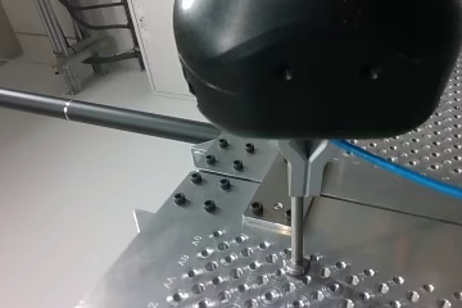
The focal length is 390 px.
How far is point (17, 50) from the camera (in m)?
2.366
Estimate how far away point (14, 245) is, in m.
1.235
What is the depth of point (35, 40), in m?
2.280
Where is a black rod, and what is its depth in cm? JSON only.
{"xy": [139, 122], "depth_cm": 51.6}
